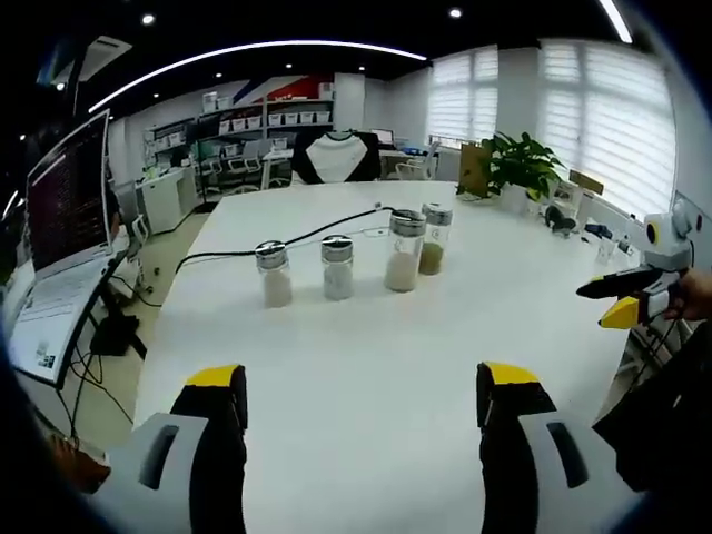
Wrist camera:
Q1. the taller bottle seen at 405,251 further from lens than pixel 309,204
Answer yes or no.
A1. no

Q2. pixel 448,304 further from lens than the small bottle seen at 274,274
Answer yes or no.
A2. yes

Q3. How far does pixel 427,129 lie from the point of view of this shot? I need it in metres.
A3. 3.635 metres

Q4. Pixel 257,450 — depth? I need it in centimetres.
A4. 15.1 centimetres

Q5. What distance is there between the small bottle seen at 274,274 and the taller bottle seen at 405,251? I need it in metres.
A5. 0.189 metres

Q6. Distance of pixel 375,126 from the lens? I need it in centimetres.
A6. 470.0 centimetres

